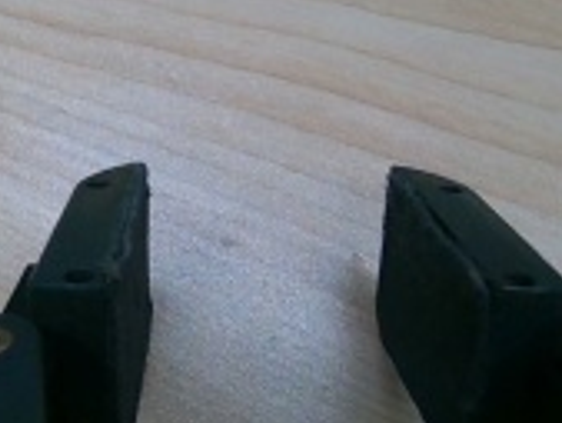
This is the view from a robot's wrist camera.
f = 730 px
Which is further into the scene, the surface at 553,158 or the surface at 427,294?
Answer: the surface at 553,158
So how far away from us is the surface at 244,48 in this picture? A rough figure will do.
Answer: 5 inches
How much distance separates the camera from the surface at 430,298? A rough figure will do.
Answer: 3 inches
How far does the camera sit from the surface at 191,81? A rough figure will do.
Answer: 5 inches
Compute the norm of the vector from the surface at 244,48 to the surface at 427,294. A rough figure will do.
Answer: 3 inches
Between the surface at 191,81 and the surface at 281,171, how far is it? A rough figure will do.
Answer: 1 inch
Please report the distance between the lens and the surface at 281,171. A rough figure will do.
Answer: 5 inches
